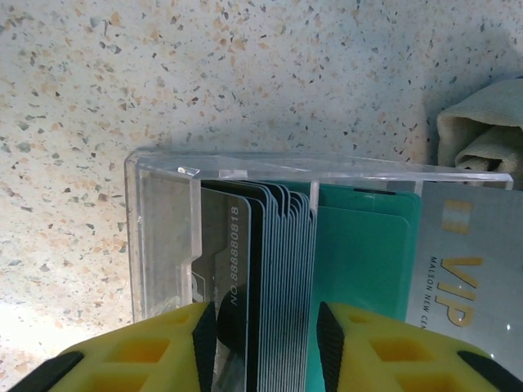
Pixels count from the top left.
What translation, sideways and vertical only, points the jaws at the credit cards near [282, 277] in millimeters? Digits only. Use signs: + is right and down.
[4, -17]
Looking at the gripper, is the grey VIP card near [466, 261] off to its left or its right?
right
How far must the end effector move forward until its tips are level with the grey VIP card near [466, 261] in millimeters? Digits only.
18
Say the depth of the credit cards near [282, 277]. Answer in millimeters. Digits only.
83
